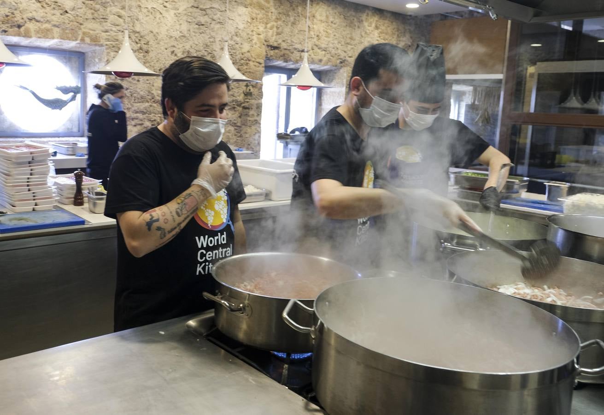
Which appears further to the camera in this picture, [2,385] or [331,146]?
[331,146]

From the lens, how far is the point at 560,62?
4758 mm

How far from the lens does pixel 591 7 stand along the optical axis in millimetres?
1964

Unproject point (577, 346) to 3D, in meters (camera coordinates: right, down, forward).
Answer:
(0.48, 0.24, 0.83)

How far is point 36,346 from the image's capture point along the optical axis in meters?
2.86

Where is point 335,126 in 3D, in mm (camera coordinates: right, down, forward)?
(127, -306, 1809)

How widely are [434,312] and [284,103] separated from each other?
23.8 feet

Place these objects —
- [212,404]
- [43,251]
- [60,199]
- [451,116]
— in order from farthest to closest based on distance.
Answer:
[451,116] > [60,199] > [43,251] > [212,404]

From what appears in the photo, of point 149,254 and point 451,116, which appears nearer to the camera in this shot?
point 149,254

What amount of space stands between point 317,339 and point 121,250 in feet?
3.10

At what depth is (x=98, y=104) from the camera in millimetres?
5348

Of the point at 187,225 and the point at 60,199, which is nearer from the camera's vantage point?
the point at 187,225

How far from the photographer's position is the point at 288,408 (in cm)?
94

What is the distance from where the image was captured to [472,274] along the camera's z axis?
1.42 metres

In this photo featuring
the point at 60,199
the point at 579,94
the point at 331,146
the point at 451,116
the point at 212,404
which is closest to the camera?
the point at 212,404

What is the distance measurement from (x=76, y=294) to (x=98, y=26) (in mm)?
3863

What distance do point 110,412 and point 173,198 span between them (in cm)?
84

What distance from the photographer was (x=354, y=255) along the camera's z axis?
202 cm

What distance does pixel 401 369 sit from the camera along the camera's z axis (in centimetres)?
72

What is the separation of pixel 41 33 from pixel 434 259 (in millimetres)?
5139

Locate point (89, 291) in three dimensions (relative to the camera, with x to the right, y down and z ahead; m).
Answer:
(-1.34, 0.53, 3.02)

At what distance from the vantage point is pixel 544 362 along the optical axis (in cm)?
95

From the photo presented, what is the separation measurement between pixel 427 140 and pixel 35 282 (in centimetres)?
236
